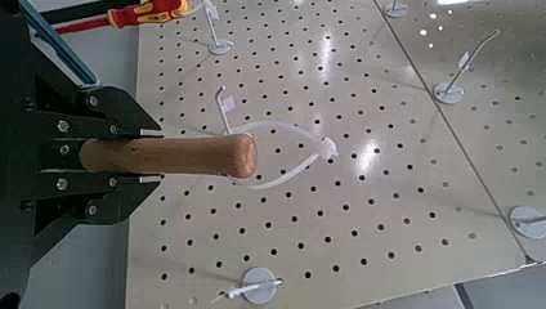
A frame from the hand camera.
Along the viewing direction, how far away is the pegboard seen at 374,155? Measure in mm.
I'd say 330 millimeters.

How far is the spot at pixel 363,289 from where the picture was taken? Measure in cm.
Looks like 26.7 centimeters.

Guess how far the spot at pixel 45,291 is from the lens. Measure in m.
About 0.325 meters.

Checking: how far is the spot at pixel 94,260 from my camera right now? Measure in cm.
Looks like 33.6 centimeters.

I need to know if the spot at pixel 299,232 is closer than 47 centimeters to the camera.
yes

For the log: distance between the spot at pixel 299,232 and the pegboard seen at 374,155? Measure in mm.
128 millimeters

